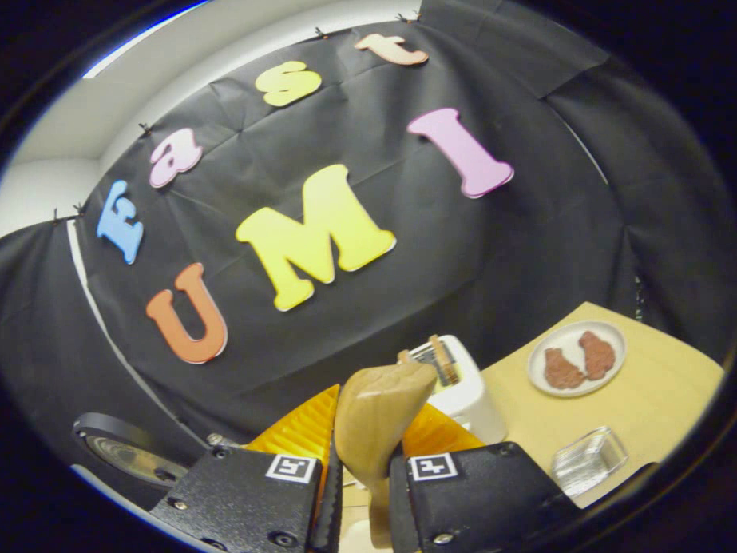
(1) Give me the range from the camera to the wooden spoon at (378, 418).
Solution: That's 7.0 centimetres.
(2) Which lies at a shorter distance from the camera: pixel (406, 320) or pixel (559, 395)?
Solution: Pixel (559, 395) is closer.
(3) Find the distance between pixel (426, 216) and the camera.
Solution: About 60.8 centimetres from the camera.
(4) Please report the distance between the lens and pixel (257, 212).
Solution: Depth: 65.0 centimetres.
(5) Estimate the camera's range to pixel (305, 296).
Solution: It's about 64.8 centimetres away.
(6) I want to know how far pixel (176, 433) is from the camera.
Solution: Roughly 51.3 centimetres.
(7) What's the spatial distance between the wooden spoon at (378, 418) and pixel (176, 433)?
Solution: They're about 94.8 centimetres apart.
